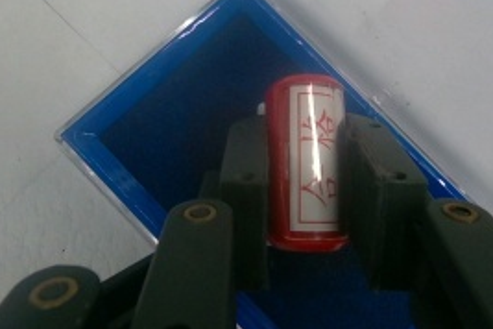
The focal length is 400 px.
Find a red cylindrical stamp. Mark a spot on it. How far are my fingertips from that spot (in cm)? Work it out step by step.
Where the fingertips would meet: at (300, 150), depth ≈ 11.2 cm
Red cylindrical stamp: at (305, 108), depth ≈ 9.8 cm
Ahead = object depth − fingertip depth = 9.8 − 11.2 = -1.4 cm
Right of the fingertips ≈ 0.0 cm
Down from the fingertips ≈ -1.1 cm
Straight-line distance = √(ahead² + right² + down²) = √((-1.4)² + 0.0² + (-1.1)²) = 1.8 cm
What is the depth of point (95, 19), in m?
0.155
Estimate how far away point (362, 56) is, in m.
0.163
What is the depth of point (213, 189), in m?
0.084
